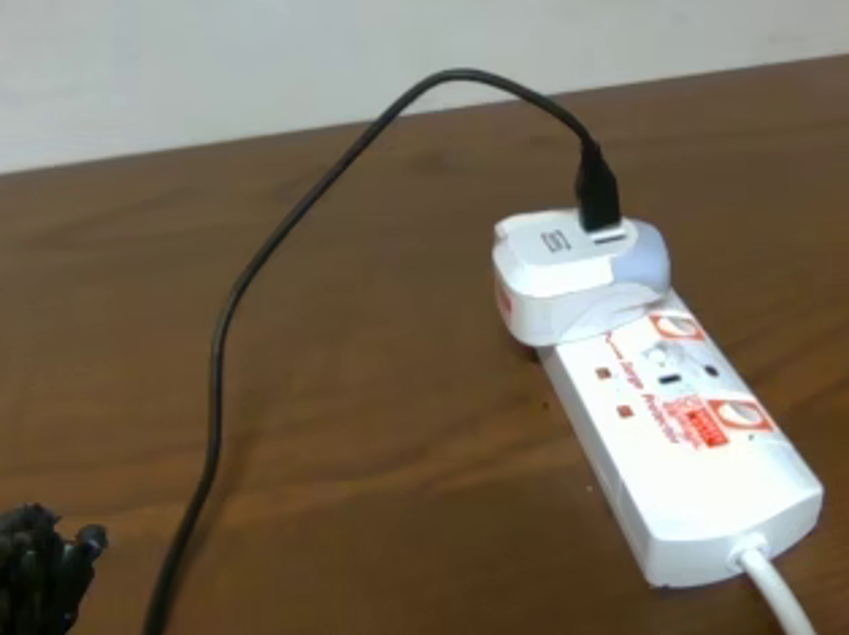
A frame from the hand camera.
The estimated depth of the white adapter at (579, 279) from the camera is 341 mm.
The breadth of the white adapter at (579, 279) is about 67 mm.
